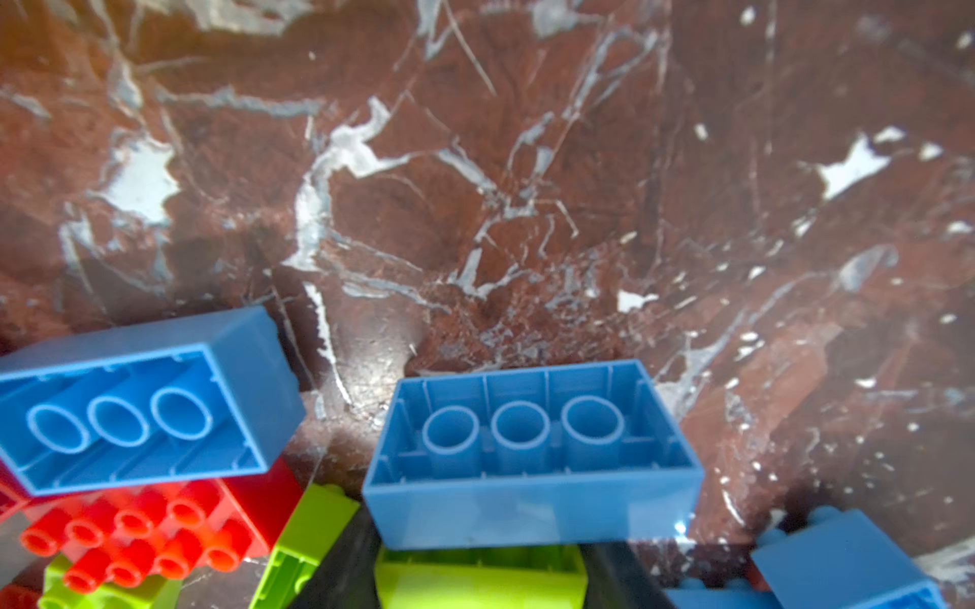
If this photo were flipped top-to-bottom, would the green lego at (323, 514) be to the right or left of the blue lego at (526, 487)?

left

Once the image is turned upside down by a half-turn rotation, is the green lego at (323, 514) on the left or right of the blue lego at (526, 487)?

right

If a grayscale depth render shows close things white and distant things black, which would be whiter, the green lego at (323, 514) or the blue lego at (526, 487)?

the blue lego

